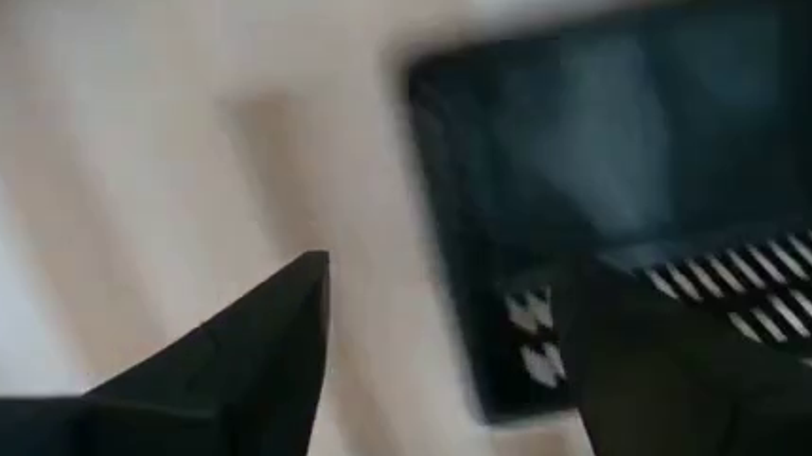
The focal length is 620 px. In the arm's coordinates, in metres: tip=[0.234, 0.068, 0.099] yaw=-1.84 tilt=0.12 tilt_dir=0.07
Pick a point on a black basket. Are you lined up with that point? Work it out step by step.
Black basket: at (722, 139)
Going straight down, the gripper lands at: (423, 151)
Gap right in the image ≈ 0.104 m
Gap up in the image ≈ 0.003 m
Image right, in the arm's axes = (cos(yaw), sin(yaw)) = (cos(-1.84), sin(-1.84)) = (-0.266, -0.964)
Image up, in the arm's axes = (-sin(yaw), cos(yaw)) = (0.964, -0.266)
Move = gap right × image right + gap up × image up = 0.104 × (-0.266, -0.964) + 0.003 × (0.964, -0.266) = (-0.025, -0.101) m
New position = tip + move = (0.234, 0.068) + (-0.025, -0.101) = (0.209, -0.033) m
Distance to move = √((-0.025)² + (-0.101)²) = 0.104 m
Lined up (within 0.02 m)? 0.104 ≥ 0.02, so no
